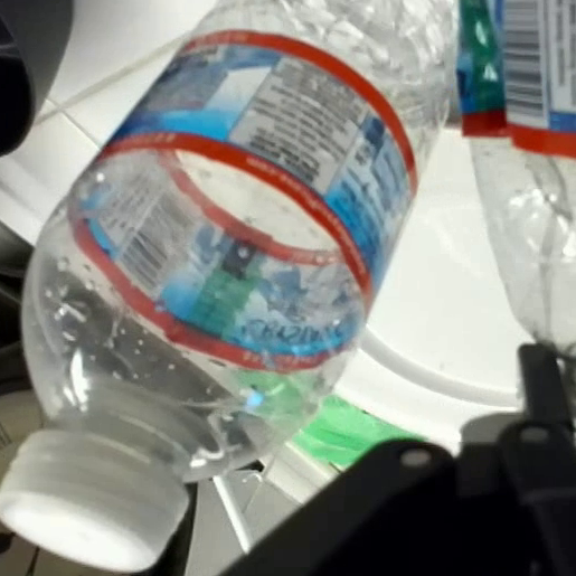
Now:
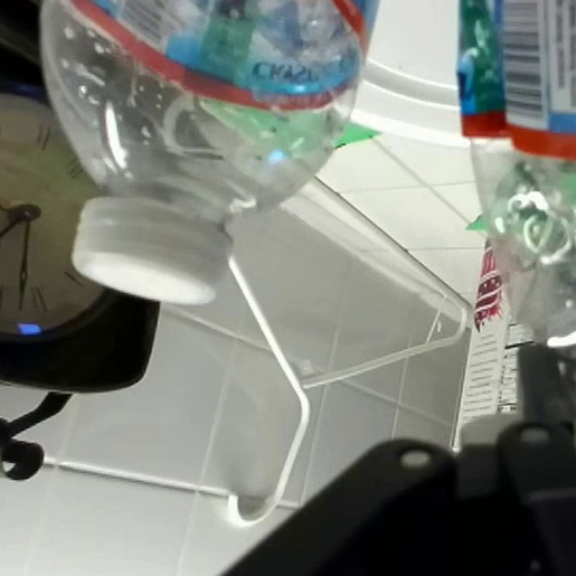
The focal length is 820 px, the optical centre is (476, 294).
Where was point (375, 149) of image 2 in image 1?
hidden
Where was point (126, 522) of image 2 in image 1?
out of view
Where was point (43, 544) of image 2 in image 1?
out of view
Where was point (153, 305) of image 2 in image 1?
out of view
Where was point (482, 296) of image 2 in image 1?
out of view
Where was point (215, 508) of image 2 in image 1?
out of view
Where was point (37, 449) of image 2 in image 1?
out of view
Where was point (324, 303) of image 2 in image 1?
out of view
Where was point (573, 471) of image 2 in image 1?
on the gripper
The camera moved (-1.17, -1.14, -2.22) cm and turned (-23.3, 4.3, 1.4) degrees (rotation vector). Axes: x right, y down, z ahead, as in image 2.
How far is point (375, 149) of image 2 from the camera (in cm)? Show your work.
In image 1: hidden, so can't triangulate
Depth by eye ≈ 53.8 cm
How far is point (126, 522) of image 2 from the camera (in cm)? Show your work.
In image 1: out of view, so can't triangulate
Depth by eye ≈ 53.2 cm
